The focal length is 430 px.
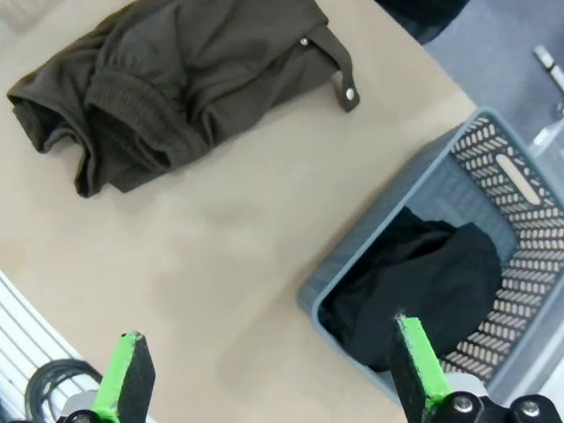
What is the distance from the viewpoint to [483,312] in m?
0.42

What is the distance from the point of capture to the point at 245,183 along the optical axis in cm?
49.6

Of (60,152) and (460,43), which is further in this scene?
(460,43)

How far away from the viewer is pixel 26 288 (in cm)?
44.4

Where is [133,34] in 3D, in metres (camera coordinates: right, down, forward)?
(-0.160, -0.190, 0.416)

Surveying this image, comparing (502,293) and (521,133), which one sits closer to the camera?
(502,293)

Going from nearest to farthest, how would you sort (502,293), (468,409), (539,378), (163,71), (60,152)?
(468,409)
(163,71)
(60,152)
(502,293)
(539,378)

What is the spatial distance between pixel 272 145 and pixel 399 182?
6.10 inches

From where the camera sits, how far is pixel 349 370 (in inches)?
19.76

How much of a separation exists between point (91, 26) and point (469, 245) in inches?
20.42

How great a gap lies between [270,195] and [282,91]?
0.396 ft

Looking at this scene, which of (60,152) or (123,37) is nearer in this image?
(123,37)

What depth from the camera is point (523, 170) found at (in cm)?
45.0

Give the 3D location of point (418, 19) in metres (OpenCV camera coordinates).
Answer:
(0.240, -0.342, 0.681)

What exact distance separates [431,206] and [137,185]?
36.4 cm

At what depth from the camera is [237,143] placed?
0.50m

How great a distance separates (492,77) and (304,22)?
1.49 metres

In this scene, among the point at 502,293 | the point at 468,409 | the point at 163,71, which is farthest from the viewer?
the point at 502,293

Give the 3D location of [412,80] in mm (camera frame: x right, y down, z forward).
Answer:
(176, -178, 543)

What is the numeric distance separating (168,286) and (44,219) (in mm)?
172

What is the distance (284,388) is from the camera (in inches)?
19.17

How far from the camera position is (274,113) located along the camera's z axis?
508 mm

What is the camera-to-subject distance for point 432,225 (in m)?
0.45
